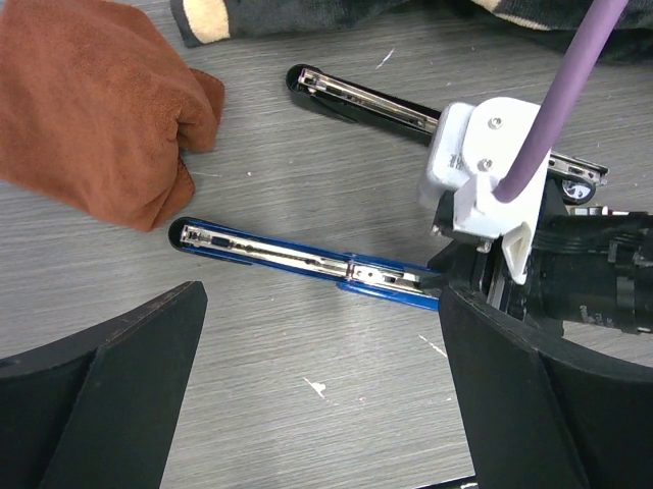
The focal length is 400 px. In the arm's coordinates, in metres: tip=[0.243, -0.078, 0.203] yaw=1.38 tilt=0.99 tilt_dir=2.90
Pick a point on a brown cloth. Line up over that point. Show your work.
Brown cloth: pixel (103, 102)
Spot straight below the gripper: (303, 289)
Error right in the picture ≈ -0.131 m
Error up in the picture ≈ 0.116 m
Picture right, in the arm's axes = (cos(yaw), sin(yaw)) = (cos(1.38), sin(1.38)) = (0.190, 0.982)
Picture up, in the arm's axes = (-sin(yaw), cos(yaw)) = (-0.982, 0.190)
Move = error right × picture right + error up × picture up = -0.131 × (0.190, 0.982) + 0.116 × (-0.982, 0.190) = (-0.139, -0.107) m
Target = tip + move = (0.243, -0.078) + (-0.139, -0.107) = (0.104, -0.185) m
Distance to move = √((-0.139)² + (-0.107)²) = 0.175 m
Lined up before the move (within 0.02 m)? 0.175 ≥ 0.02, so no
